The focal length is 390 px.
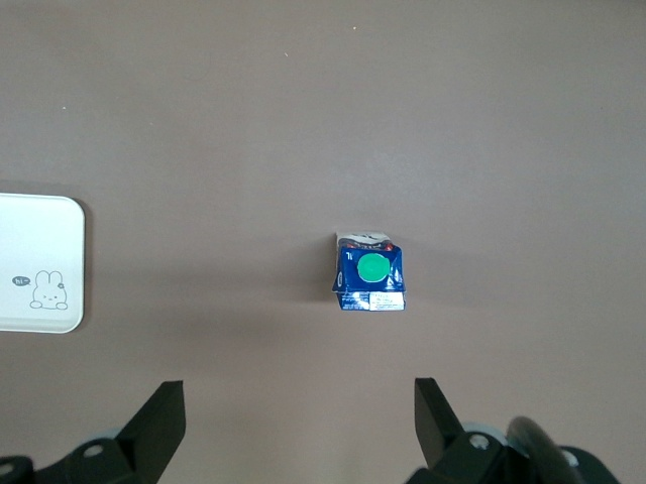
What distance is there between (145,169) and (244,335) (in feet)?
1.018

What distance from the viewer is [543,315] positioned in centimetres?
64.9

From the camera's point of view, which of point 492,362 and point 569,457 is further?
point 492,362

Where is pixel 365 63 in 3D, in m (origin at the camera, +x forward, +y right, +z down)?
(0.613, 0.064, -0.285)

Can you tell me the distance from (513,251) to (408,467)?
408 millimetres

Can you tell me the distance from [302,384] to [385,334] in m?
0.162

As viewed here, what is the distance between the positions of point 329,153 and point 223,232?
0.212m

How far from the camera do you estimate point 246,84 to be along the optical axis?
612 mm

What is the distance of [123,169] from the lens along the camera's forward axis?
24.35 inches

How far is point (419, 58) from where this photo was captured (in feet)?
2.014

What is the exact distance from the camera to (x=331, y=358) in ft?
2.128

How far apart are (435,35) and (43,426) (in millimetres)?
906

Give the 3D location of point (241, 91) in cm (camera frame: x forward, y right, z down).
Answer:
(61.3, -13.2, -24.0)

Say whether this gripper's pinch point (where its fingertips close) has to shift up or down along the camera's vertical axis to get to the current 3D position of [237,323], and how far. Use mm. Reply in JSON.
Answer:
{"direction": "down", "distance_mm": 71}

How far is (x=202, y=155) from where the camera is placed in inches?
24.39

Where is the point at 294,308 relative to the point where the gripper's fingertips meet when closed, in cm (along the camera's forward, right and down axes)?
(47.7, -4.0, 4.6)

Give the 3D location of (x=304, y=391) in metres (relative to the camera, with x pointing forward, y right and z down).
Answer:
(0.652, -0.035, 0.248)

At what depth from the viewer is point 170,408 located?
0.449 ft

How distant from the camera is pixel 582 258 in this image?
0.643m

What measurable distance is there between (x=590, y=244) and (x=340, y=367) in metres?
0.462

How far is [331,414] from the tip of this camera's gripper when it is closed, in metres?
0.543

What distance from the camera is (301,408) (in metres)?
0.654

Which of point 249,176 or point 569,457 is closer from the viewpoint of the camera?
point 569,457

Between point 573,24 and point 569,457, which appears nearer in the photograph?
point 569,457

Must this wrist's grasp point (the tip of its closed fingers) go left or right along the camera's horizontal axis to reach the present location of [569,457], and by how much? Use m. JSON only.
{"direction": "right", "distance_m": 0.074}
